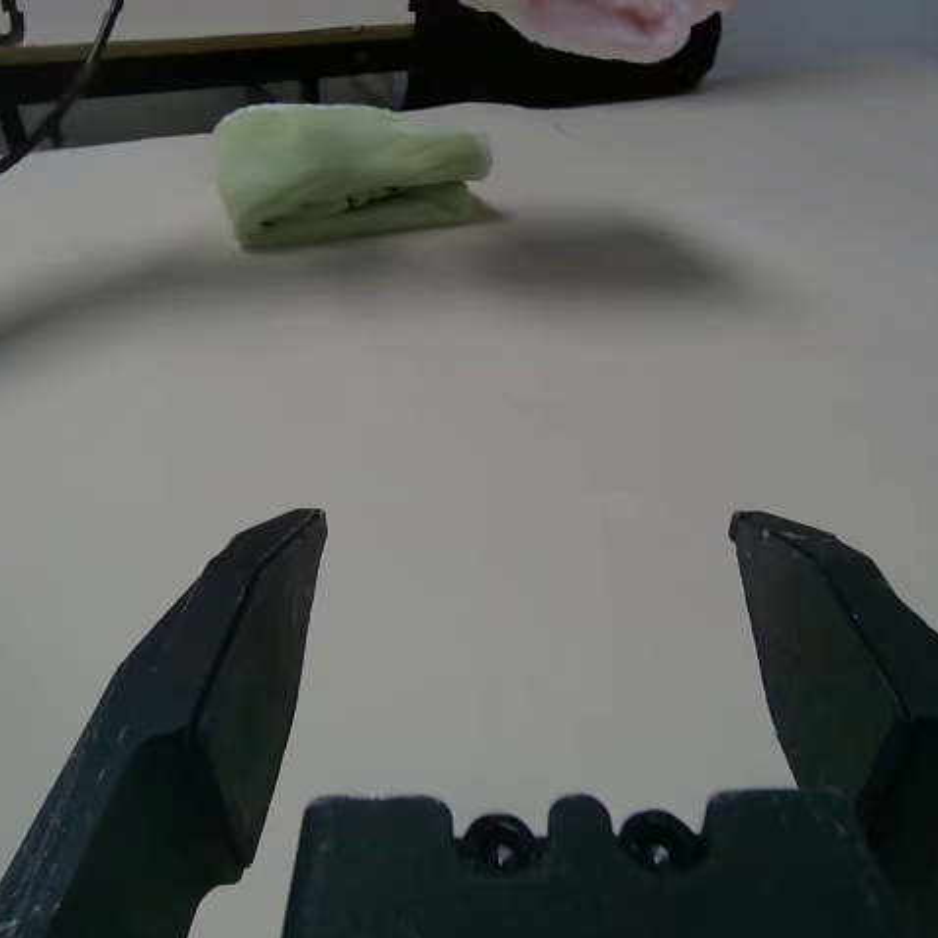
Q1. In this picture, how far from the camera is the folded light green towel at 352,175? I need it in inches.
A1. around 19.5 in

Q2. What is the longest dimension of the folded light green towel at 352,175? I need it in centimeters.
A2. around 18.4 cm

